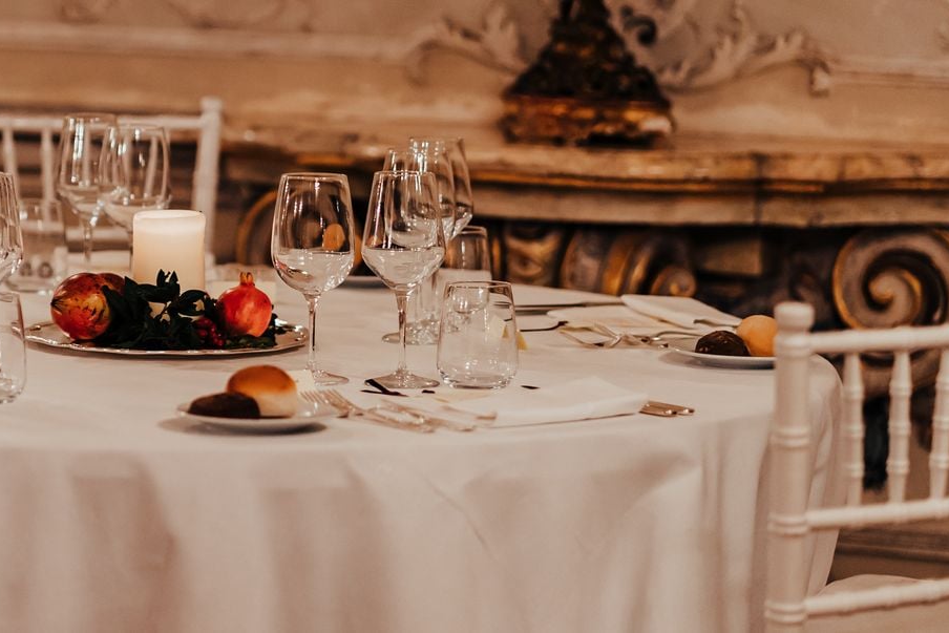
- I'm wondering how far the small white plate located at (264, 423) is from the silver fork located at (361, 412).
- 0.15 meters
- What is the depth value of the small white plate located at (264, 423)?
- 2.34 meters
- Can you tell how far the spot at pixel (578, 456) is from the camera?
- 2.38 meters
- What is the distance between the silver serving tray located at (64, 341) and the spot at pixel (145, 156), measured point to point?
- 0.57 meters
